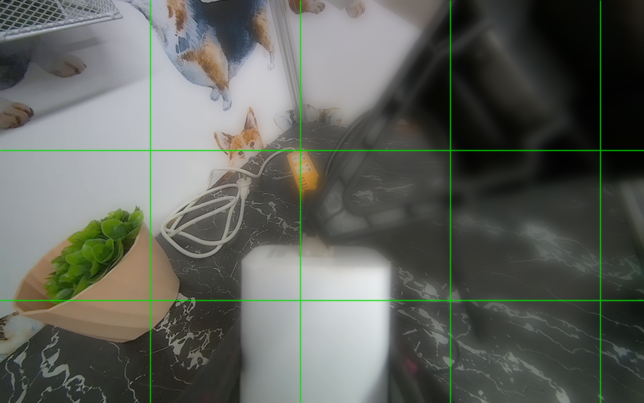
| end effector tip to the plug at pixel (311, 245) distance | 4 centimetres |
